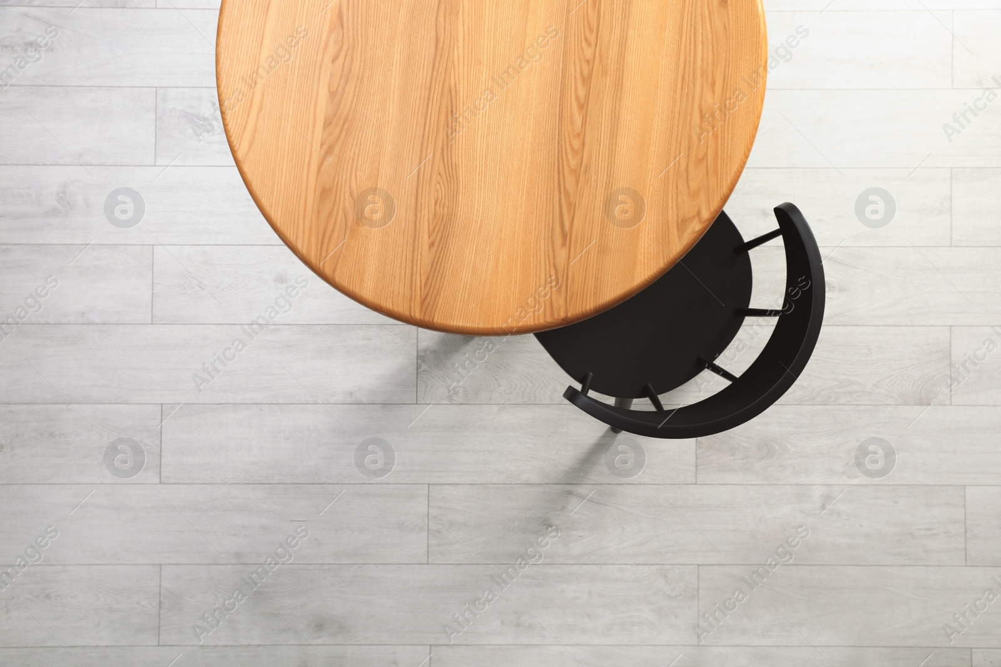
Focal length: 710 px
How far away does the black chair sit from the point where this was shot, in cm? 132.8 centimetres
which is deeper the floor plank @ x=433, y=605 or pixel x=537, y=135 the floor plank @ x=433, y=605
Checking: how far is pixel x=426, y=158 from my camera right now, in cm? 108.7 centimetres
